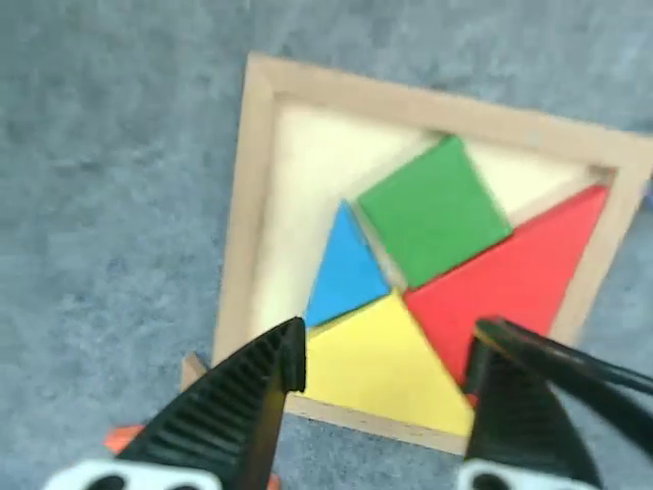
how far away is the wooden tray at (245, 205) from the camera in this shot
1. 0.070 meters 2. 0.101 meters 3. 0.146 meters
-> 3.
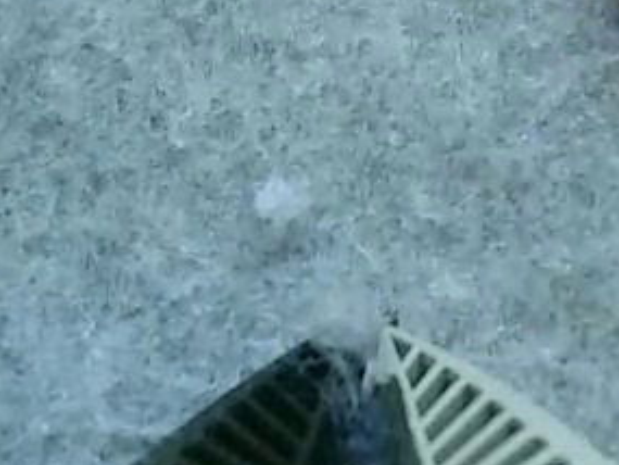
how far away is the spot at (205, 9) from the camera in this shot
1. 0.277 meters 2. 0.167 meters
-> 2.
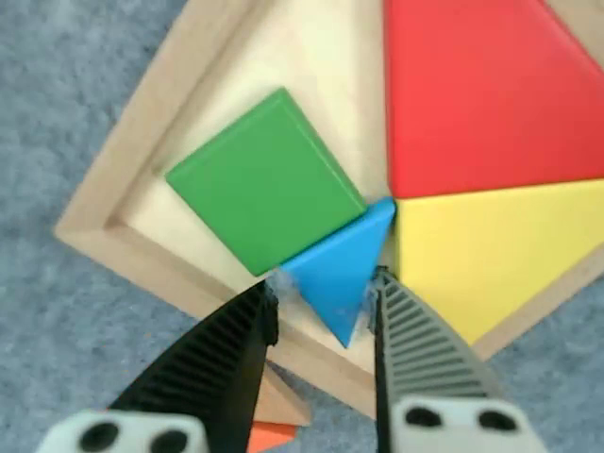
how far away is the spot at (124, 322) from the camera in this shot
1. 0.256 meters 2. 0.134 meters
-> 2.
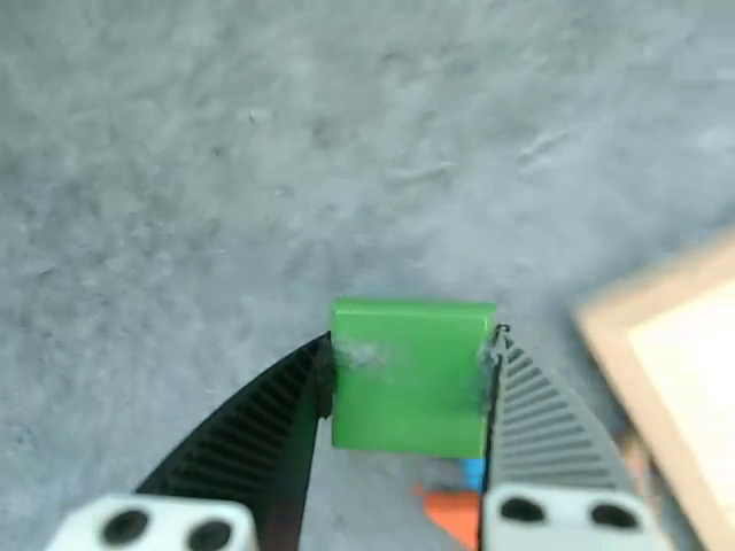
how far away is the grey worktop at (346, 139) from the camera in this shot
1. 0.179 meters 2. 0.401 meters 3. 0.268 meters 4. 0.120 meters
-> 4.
